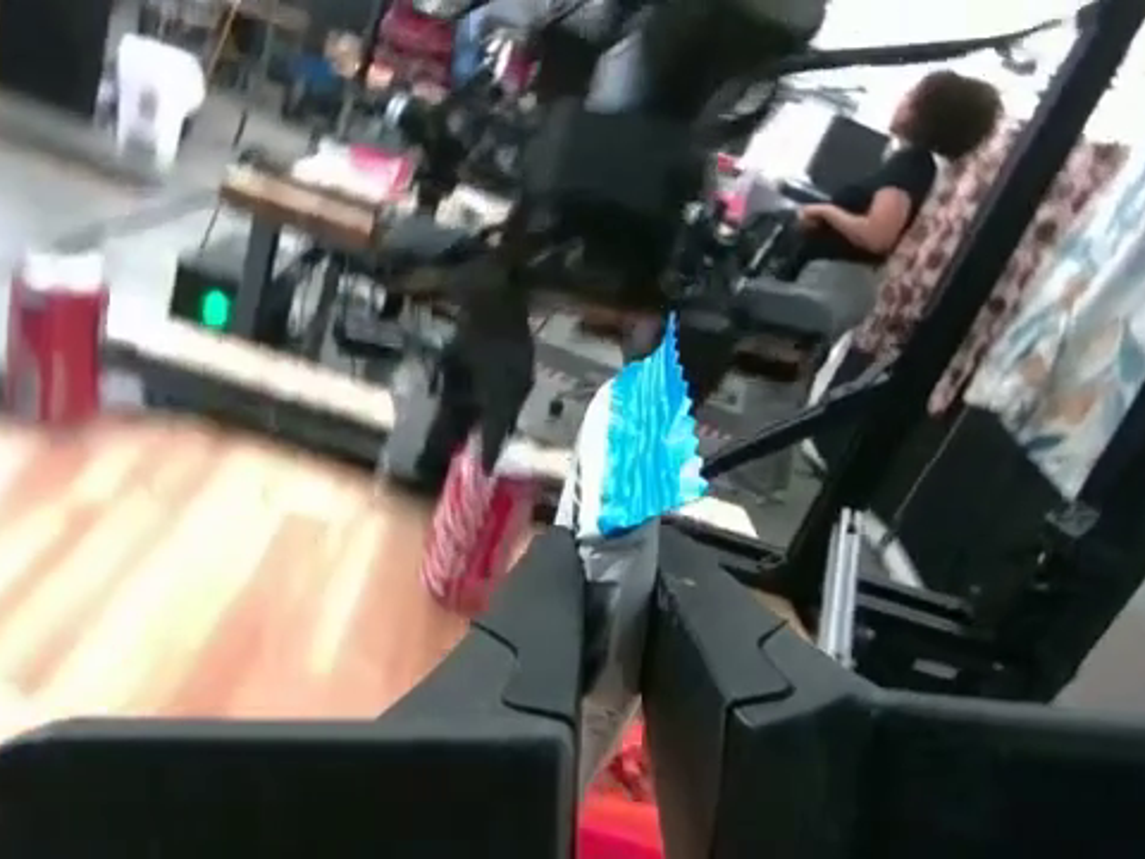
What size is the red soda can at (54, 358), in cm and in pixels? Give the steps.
Actual size ≈ 13.1 cm
Endpoints: (51, 423), (60, 254)
Size in the image = √((60 - 51)² + (423 - 254)²) = 169 px
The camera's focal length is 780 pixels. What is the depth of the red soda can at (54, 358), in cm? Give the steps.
Distance from the camera = focal length × actual size / size in the image = 780 × 13.1 / 169 = 60.5 cm
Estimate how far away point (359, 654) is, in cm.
50.5
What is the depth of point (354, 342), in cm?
271.6
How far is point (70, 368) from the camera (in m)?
0.592
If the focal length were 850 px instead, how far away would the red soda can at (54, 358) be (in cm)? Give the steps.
Distance from the camera = focal length × actual size / size in the image = 850 × 13.1 / 169 = 65.9 cm
